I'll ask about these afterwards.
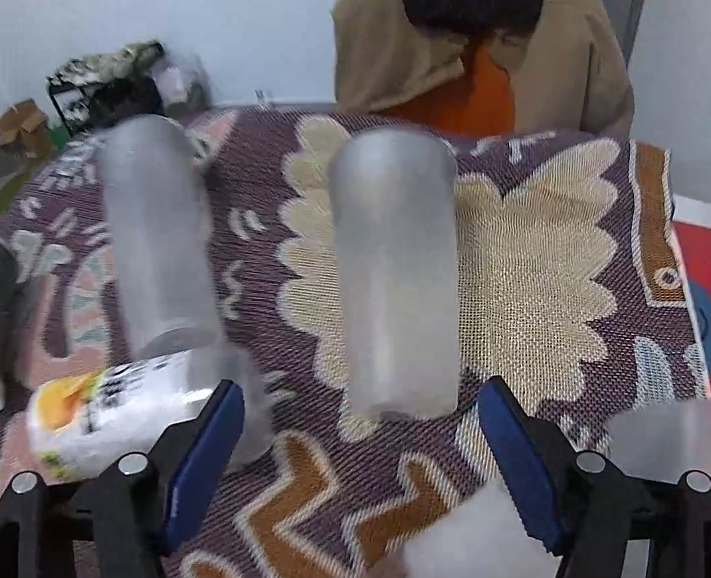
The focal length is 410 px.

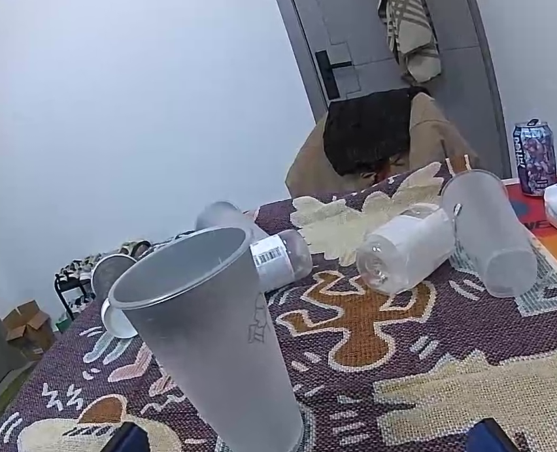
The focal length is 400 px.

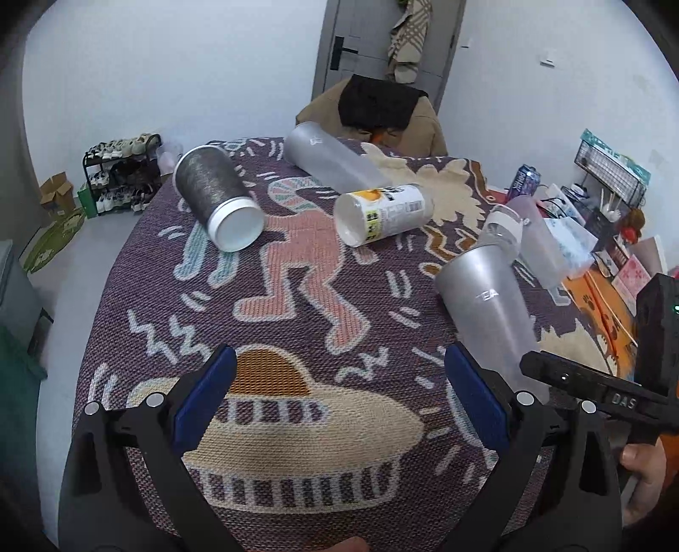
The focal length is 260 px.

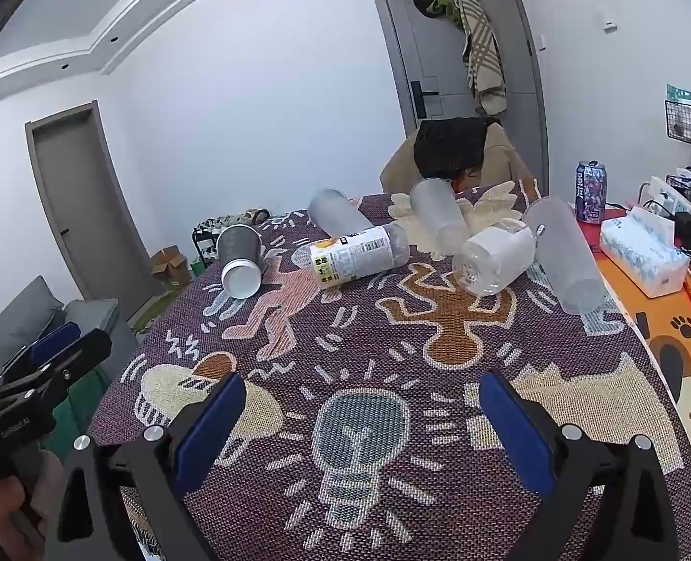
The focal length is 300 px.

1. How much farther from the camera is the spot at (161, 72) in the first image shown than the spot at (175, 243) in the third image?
114.8 cm.
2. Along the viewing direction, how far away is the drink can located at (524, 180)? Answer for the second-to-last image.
47.7 cm.
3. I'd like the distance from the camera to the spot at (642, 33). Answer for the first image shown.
99.2 cm.
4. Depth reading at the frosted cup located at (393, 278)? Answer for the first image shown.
20.5 cm.
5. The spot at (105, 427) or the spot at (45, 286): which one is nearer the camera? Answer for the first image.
The spot at (105, 427).
